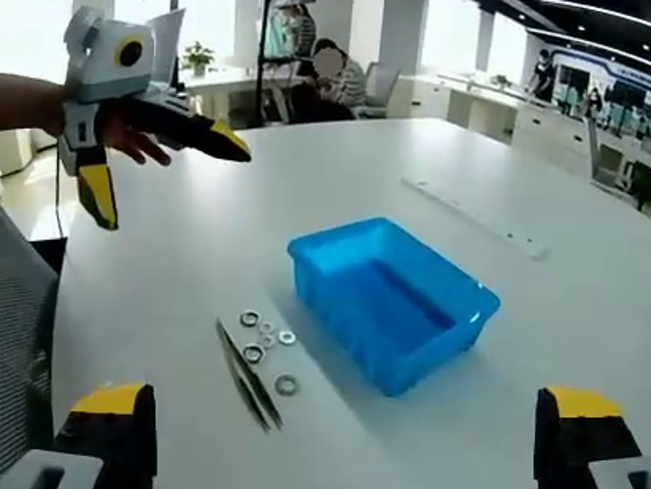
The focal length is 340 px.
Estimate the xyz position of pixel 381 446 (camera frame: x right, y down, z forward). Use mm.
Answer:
(37, 140, 199)

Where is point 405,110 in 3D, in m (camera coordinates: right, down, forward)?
(0.959, -1.639, 3.780)

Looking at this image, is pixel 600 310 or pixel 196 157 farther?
pixel 196 157

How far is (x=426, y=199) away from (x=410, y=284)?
24.7cm

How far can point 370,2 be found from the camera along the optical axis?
352.5 centimetres

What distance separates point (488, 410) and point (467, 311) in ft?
0.311

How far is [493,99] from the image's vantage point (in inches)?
107.77

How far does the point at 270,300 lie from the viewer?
32.3 centimetres

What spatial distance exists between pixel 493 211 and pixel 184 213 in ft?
1.624

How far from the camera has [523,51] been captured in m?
4.630

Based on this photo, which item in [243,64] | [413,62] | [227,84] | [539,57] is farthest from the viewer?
[539,57]

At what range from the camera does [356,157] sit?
706mm

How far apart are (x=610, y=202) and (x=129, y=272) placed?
1035mm

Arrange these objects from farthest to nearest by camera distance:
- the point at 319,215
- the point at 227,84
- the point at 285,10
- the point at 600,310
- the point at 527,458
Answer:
the point at 227,84
the point at 285,10
the point at 319,215
the point at 600,310
the point at 527,458

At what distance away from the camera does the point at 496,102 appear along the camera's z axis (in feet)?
8.854

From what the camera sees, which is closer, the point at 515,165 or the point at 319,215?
the point at 319,215

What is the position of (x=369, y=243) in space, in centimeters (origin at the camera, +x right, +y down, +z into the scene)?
(4.8, -0.1, 36.9)

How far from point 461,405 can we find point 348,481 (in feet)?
0.354

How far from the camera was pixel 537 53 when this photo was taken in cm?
447.4

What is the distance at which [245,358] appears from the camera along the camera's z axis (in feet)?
0.857

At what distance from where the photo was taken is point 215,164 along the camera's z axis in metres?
0.636

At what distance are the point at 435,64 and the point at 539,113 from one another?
2825 mm
